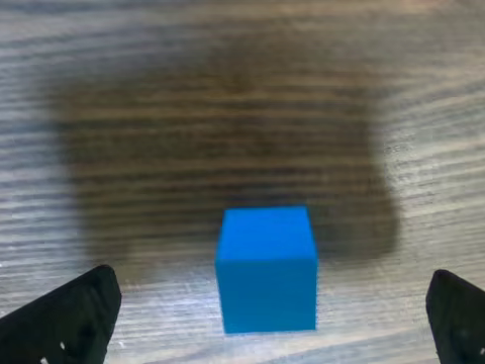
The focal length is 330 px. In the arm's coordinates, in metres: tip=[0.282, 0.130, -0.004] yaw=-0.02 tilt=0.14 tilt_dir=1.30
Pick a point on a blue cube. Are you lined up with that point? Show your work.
Blue cube: at (267, 254)
Where the gripper would land: (270, 287)
Offset right in the image ~ -0.001 m
Offset up in the image ~ 0.018 m
Image right, in the arm's axes = (cos(yaw), sin(yaw)) = (cos(-0.02), sin(-0.02)) = (1.000, -0.020)
Image up, in the arm's axes = (-sin(yaw), cos(yaw)) = (0.020, 1.000)
Move = offset right * image right + offset up * image up = -0.001 * (1.000, -0.020) + 0.018 * (0.020, 1.000) = (-0.001, 0.018) m
New position = tip + move = (0.282, 0.130) + (-0.001, 0.018) = (0.281, 0.148) m
Distance to move = sqrt((-0.001)**2 + 0.018**2) = 0.018 m
Lined up (within 0.02 m)? 0.018 < 0.02, so yes
